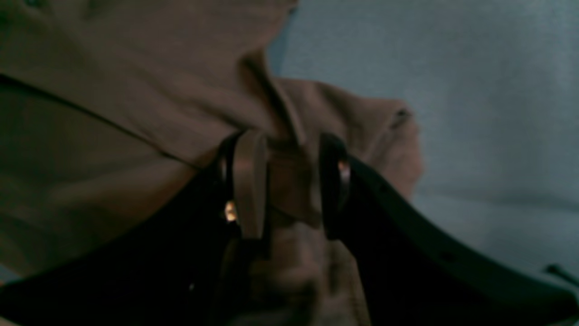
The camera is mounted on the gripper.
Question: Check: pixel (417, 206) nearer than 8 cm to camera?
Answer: nope

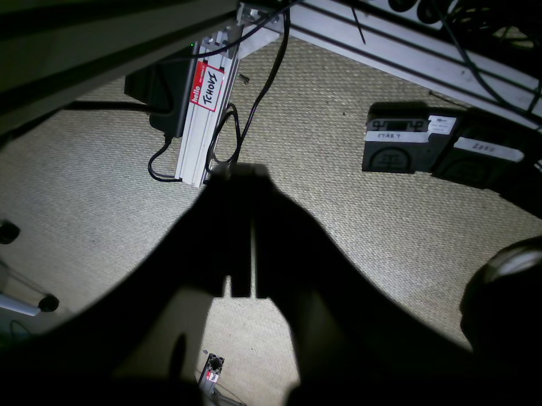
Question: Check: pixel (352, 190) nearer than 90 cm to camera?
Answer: yep

